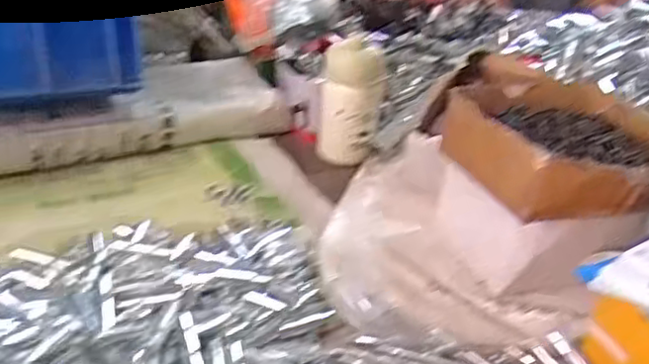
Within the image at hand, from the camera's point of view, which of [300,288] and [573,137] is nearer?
[300,288]

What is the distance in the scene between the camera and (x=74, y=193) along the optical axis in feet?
2.238

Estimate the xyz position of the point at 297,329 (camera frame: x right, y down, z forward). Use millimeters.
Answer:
(-21, 115, 517)

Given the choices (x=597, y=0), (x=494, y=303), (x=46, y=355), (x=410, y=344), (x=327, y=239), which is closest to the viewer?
(x=46, y=355)

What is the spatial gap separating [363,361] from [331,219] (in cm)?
19.9

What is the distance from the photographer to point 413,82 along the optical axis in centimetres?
87.1

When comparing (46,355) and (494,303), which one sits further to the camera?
(494,303)

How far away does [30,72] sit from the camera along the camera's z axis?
653mm

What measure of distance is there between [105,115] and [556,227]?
475mm

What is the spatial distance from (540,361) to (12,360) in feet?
1.201

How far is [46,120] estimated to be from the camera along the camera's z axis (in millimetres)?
697

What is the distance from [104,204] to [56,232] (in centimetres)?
6.2

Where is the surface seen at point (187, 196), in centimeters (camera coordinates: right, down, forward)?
(-14.4, 1.5, 70.0)

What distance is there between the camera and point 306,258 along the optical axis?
59.9cm

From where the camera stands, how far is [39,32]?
0.647 meters

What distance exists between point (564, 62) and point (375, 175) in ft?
1.135

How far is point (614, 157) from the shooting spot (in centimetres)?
60.1

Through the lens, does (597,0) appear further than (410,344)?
Yes

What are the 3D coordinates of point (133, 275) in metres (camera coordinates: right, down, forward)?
(-0.145, 0.071, 0.503)

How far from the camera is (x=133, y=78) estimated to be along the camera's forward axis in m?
0.692

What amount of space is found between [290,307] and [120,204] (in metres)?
0.250

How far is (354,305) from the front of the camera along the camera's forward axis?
54.9cm

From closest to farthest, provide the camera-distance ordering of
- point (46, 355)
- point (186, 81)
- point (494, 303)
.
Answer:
point (46, 355), point (494, 303), point (186, 81)
